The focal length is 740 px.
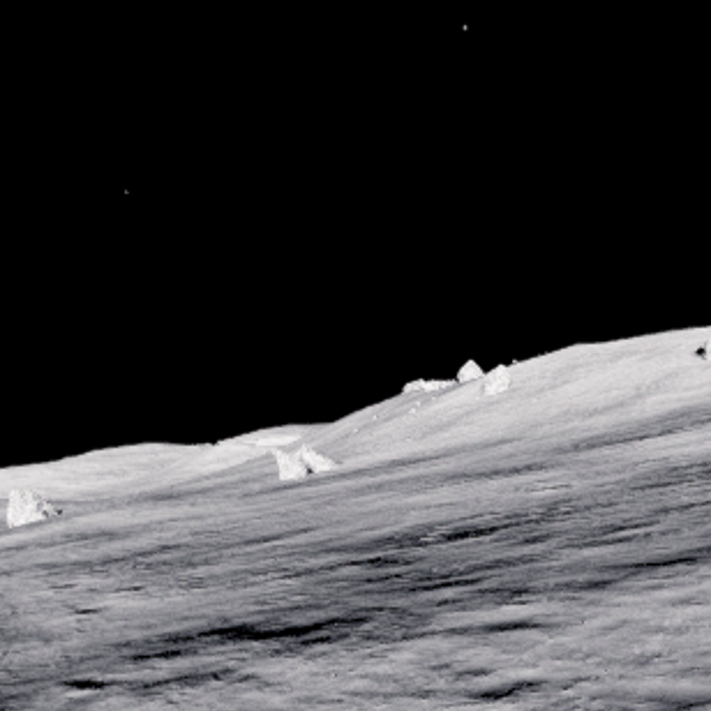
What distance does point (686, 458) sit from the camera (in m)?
31.1

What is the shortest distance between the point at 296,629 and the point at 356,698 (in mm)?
4785

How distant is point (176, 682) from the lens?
1153 cm

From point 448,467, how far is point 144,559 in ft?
80.4

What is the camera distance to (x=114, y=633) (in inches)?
655

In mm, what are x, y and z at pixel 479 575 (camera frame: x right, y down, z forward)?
(2702, 4875, 15366)

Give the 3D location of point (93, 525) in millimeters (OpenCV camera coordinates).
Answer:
(-20402, 13689, 57119)

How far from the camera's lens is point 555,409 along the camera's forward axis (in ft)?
236

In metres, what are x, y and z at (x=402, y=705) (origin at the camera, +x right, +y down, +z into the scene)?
(0.59, 4.39, 8.55)

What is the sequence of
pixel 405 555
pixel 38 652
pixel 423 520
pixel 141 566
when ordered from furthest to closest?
pixel 141 566
pixel 423 520
pixel 405 555
pixel 38 652

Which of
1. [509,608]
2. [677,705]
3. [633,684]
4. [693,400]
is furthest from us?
[693,400]

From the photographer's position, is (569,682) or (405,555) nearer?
(569,682)

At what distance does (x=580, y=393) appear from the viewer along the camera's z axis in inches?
2964

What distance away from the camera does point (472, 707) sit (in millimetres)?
8047

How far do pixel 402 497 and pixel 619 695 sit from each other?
30128 mm

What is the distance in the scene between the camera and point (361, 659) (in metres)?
10.9

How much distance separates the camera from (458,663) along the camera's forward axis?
32.0 feet

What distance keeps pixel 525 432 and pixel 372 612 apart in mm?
53149

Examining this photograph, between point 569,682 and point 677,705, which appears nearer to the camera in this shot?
point 677,705

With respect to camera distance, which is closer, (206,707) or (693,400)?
(206,707)

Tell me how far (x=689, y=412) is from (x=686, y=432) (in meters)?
13.7

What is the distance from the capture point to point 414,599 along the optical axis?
47.0 ft

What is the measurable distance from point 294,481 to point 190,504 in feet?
32.7
